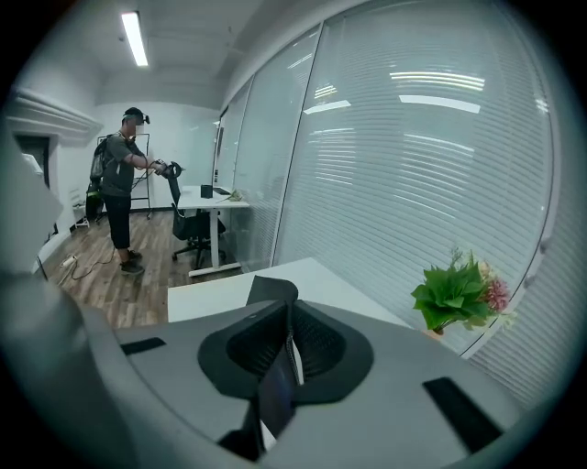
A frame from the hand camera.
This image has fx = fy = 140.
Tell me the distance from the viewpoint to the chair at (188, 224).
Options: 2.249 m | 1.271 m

1.271 m

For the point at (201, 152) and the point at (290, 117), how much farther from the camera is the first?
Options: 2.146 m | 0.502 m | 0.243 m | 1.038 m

2.146 m

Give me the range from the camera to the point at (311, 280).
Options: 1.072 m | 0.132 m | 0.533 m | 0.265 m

0.533 m

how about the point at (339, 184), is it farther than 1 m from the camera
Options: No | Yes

No

